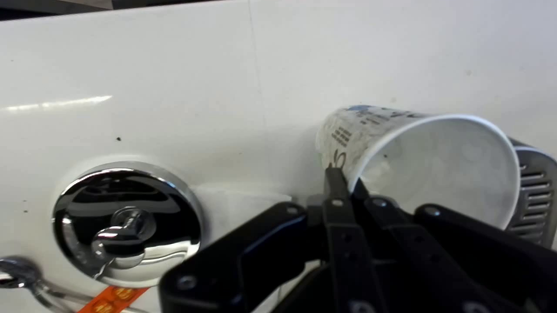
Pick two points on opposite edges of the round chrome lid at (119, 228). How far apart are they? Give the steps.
Physical span ≈ 12.8 cm
Opposite edges: (74, 265), (180, 180)
Span in pixels = √((180 - 74)² + (265 - 180)²) = 136 px
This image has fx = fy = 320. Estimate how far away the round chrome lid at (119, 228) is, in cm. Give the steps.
Distance = focal length · physical span / span in pixels = 320 · 12.8 / 136 = 30.1 cm
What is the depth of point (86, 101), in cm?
25.8
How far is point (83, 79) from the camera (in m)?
0.252
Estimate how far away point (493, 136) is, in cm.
17.6
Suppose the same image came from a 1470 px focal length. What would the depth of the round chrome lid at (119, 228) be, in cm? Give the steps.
Distance = focal length · physical span / span in pixels = 1470 · 12.8 / 136 = 138.4 cm
